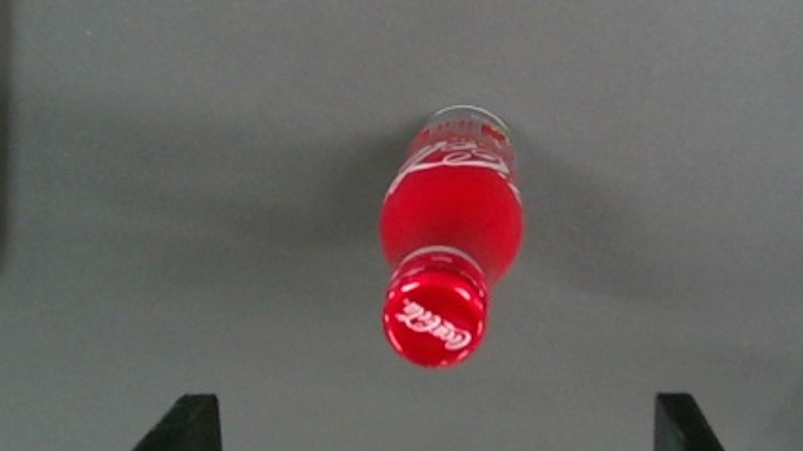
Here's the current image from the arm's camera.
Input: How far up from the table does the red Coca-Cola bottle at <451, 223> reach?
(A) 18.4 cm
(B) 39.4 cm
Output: (A)
